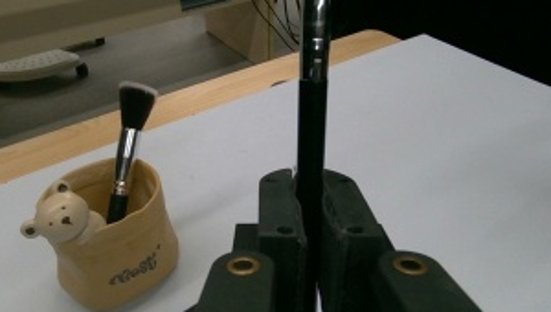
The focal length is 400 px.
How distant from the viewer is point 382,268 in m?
0.071

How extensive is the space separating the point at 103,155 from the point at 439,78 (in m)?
0.423

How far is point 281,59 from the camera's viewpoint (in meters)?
0.618

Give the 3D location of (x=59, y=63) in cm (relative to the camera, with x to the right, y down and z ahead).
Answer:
(-93.1, -40.0, 171.0)

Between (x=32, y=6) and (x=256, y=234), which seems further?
(x=32, y=6)

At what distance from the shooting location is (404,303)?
62 mm

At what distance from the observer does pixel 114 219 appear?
26.3 centimetres

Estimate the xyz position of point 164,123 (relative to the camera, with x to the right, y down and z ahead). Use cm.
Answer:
(-13.5, -3.9, 48.4)

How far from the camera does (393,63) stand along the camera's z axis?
0.565 metres

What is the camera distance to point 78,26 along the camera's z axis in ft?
4.349

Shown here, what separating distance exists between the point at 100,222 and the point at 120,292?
5.8cm

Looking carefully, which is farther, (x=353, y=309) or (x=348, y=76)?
(x=348, y=76)

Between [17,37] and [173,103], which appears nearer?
[173,103]

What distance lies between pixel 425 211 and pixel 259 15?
5.073 ft

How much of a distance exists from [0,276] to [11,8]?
1192 mm

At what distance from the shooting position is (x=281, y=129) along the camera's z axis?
44.1 centimetres

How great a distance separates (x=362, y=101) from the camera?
48.6 cm

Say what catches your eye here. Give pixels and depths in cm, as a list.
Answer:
- cup (116,254): 24.2 cm
